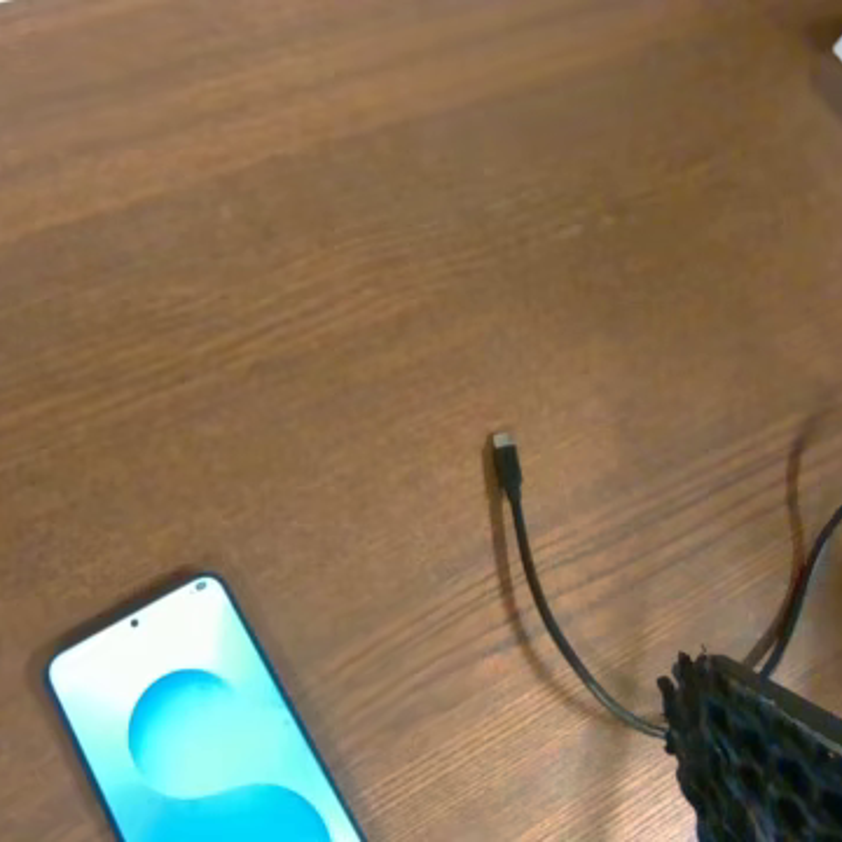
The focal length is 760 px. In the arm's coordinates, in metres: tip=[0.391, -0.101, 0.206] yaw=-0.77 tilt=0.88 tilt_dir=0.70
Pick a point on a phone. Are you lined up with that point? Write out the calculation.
Phone: at (206, 770)
Spot straight below the gripper: (260, 732)
Error right in the image ≈ -0.019 m
Error up in the image ≈ -0.014 m
Image right, in the arm's axes = (cos(yaw), sin(yaw)) = (cos(-0.77), sin(-0.77)) = (0.718, -0.696)
Image up, in the arm's axes = (-sin(yaw), cos(yaw)) = (0.696, 0.718)
Move = error right · image right + error up · image up = -0.019 · (0.718, -0.696) + (-0.014) · (0.696, 0.718) = (-0.023, 0.003) m
Target = tip + move = (0.391, -0.101) + (-0.023, 0.003) = (0.368, -0.098) m
Length of the move = √((-0.023)² + 0.003²) = 0.023 m
Lined up (within 0.02 m)? 0.023 ≥ 0.02, so no
